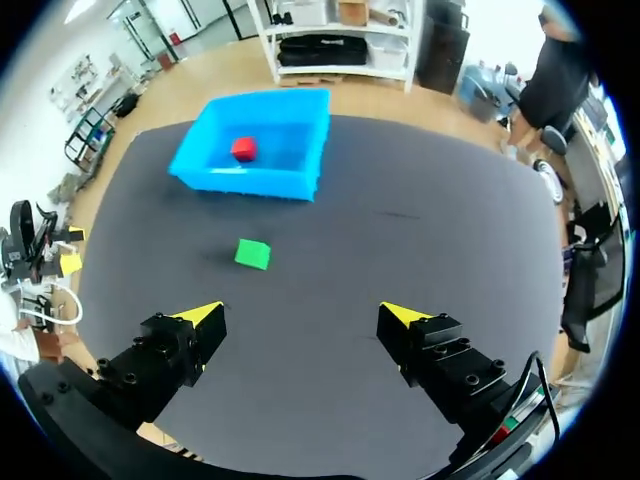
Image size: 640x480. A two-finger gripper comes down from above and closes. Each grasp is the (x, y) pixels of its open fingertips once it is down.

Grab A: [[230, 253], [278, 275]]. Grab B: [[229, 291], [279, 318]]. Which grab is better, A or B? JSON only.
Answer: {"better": "A", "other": "misses"}

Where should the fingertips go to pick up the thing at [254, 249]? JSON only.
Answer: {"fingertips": [[247, 275], [262, 235]]}

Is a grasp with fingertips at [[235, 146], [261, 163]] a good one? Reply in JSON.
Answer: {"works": true}

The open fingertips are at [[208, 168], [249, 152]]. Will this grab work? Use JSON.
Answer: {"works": false, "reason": "finger_hits_object"}

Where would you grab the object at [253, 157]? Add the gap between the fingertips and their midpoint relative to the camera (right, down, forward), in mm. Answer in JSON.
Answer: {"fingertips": [[231, 157], [265, 150]], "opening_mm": 63, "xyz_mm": [-102, -132, 326]}

